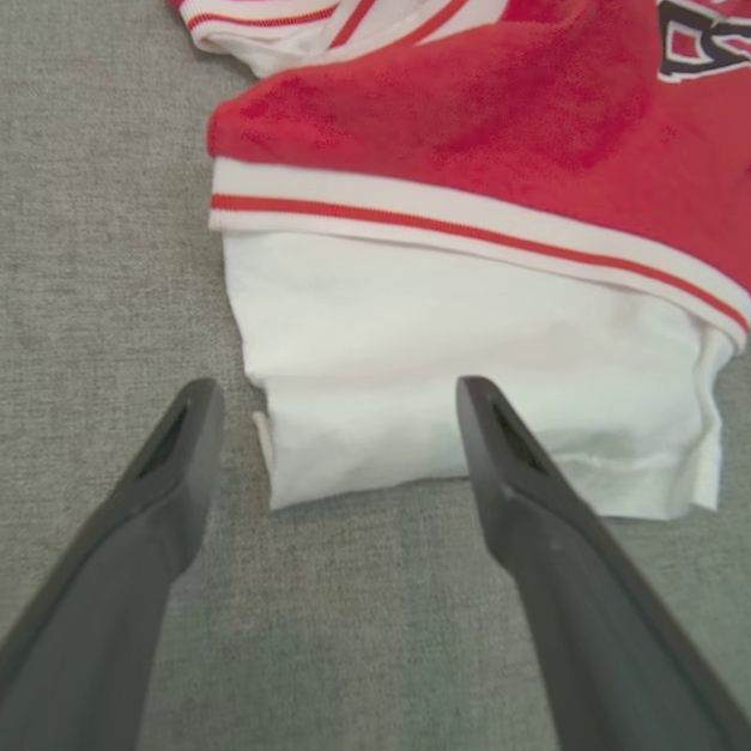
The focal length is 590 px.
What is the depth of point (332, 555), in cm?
13.7
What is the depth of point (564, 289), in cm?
15.7
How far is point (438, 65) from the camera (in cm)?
14.0
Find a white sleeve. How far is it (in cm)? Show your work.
Position in the image: (474, 350)
Edges: (246, 370), (714, 382)
Apparent size = sqrt((714 - 246)^2 + (382 - 370)^2) = 468 px
Physical size ≈ 12.3 cm
Distance from the camera = focal length * physical size / apparent size = 590 * 12.3 / 468 = 15.5 cm
